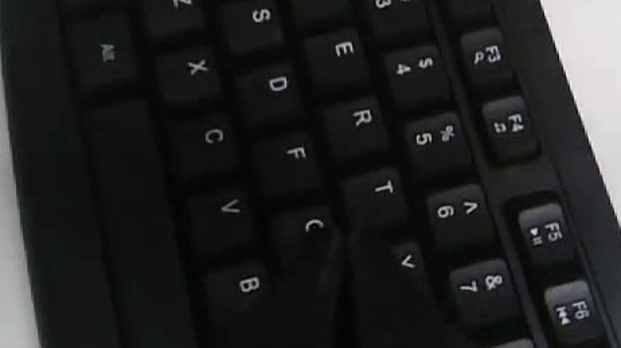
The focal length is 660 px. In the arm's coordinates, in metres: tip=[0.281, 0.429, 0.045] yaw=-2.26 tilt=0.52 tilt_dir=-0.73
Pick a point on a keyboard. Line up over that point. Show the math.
Keyboard: pixel (276, 35)
Where the gripper would land: (333, 291)
Offset right in the picture ≈ -0.017 m
Offset up in the picture ≈ 0.066 m
Picture right, in the arm's axes = (cos(yaw), sin(yaw)) = (cos(-2.26), sin(-2.26)) = (-0.636, -0.772)
Picture up, in the arm's axes = (-sin(yaw), cos(yaw)) = (0.772, -0.636)
Move = offset right × picture right + offset up × picture up = -0.017 × (-0.636, -0.772) + 0.066 × (0.772, -0.636) = (0.062, -0.029) m
New position = tip + move = (0.281, 0.429) + (0.062, -0.029) = (0.343, 0.400) m
Distance to move = √(0.062² + (-0.029)²) = 0.068 m
Lined up to begin with (within 0.02 m)? 0.068 ≥ 0.02, so no
